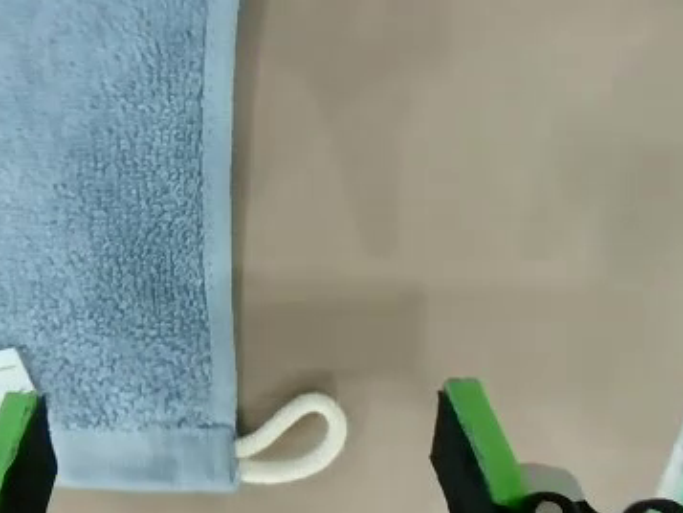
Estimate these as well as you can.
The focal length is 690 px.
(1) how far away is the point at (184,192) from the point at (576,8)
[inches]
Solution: ~4.2 in.
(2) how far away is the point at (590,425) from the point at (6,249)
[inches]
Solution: ~6.8 in.
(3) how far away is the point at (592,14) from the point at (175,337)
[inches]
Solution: ~5.2 in.
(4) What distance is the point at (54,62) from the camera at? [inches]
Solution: ~5.7 in.
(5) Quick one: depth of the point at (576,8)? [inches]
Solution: ~6.2 in.
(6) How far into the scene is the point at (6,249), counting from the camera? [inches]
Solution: ~6.3 in.
